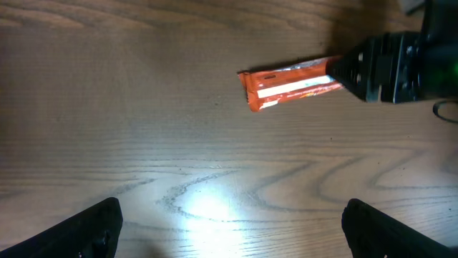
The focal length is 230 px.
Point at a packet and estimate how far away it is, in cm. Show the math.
Location: (299, 81)
Endpoints: (288, 66), (294, 99)
Span in the image = √((294 - 288)² + (99 - 66)²) = 34 px
Actual span ≈ 4.3 cm
Distance = focal length × actual span / span in the image = 230 × 4.3 / 34 = 29.1 cm
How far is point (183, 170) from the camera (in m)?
0.296
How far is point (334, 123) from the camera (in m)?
0.334
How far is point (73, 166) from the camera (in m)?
0.267
